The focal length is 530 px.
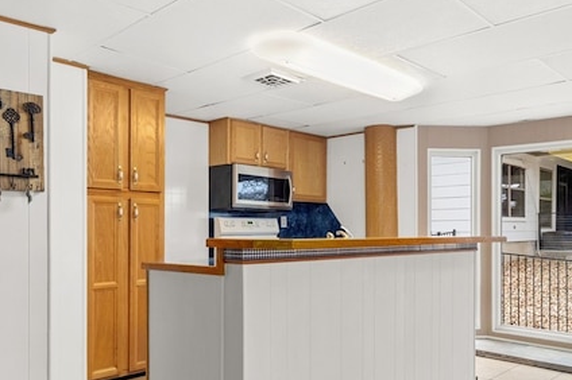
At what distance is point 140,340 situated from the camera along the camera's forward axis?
13.4 feet

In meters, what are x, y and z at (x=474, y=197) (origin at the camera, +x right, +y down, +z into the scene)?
(1.99, 0.08, 5.45)

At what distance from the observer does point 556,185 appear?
204 inches

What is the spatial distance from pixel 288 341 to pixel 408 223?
3.16 meters

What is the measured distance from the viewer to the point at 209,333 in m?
2.55

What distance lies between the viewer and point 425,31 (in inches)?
114

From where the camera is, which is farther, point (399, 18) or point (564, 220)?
point (564, 220)

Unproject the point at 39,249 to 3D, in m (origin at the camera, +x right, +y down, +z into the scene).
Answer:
(-1.36, 0.34, 3.01)

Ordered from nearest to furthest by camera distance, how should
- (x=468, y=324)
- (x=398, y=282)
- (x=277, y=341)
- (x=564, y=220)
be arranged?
(x=277, y=341)
(x=398, y=282)
(x=468, y=324)
(x=564, y=220)

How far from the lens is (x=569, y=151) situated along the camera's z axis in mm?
5048

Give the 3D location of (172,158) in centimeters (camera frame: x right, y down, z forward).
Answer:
(-105, -29, 503)

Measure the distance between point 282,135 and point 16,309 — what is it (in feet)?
11.0

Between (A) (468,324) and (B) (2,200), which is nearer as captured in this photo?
(B) (2,200)

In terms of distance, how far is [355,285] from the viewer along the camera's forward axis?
2.90 meters

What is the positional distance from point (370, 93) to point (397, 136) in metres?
1.85

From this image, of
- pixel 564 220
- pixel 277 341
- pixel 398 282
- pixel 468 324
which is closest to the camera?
pixel 277 341

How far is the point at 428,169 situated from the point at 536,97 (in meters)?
1.44

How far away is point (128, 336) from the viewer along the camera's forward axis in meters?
4.01

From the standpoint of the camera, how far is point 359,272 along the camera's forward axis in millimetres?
2932

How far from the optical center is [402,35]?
9.72 feet

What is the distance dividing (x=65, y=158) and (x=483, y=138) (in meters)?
4.01

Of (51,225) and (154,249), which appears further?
(154,249)

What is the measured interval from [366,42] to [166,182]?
2.53 metres
